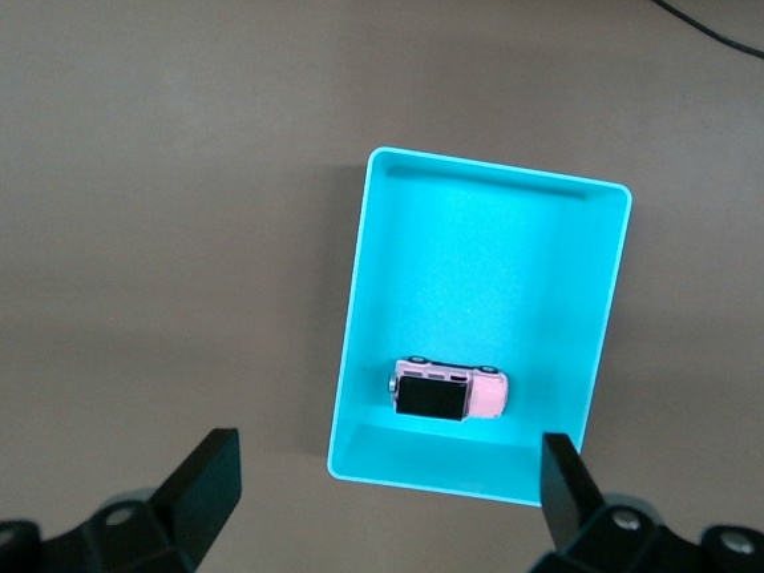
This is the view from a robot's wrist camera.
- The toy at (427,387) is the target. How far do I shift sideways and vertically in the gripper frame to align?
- Move 1.3 centimetres right and 12.0 centimetres down.
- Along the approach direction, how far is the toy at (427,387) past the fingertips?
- About 36.1 centimetres along the axis.
